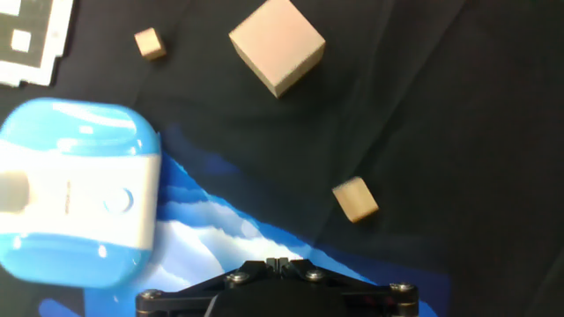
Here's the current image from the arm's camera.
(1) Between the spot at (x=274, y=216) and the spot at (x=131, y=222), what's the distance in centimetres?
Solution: 13.2 centimeters
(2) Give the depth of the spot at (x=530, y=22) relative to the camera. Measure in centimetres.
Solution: 39.4 centimeters
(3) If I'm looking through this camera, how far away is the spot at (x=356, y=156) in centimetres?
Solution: 39.2 centimeters
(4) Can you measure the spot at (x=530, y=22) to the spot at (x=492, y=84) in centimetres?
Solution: 7.3 centimeters
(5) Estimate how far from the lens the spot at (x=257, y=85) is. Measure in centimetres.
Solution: 39.6 centimeters
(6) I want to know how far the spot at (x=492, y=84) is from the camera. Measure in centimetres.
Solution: 39.2 centimeters
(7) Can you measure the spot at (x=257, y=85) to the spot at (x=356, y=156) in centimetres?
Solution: 12.0 centimeters
